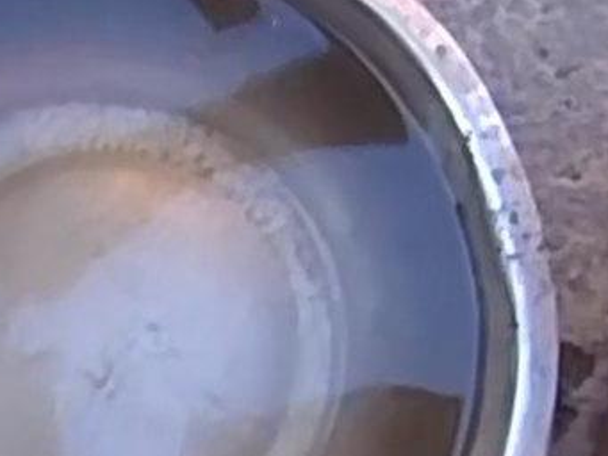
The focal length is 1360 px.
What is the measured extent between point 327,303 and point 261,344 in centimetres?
3.5

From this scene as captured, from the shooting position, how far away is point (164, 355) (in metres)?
0.594

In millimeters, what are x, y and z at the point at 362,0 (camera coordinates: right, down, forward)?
(24, -94, 567)

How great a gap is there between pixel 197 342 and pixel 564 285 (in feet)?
0.565

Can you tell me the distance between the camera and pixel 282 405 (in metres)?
0.591

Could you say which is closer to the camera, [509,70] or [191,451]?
[191,451]

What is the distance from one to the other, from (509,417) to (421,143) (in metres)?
0.121

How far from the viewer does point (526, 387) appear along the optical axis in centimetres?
53.0

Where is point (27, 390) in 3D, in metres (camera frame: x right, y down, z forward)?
(-0.120, 0.071, 0.588)

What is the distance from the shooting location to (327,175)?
23.56 inches

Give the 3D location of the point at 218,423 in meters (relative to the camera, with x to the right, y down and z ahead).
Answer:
(-0.037, 0.084, 0.591)

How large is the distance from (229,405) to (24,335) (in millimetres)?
95

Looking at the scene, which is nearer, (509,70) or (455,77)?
(455,77)

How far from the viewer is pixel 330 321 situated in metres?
0.602

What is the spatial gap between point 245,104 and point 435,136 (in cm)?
25.5

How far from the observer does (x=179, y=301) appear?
0.605m

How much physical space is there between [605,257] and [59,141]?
10.09 inches

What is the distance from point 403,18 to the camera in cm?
56.1

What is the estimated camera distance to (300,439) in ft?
1.937

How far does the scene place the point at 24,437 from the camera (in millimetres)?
585
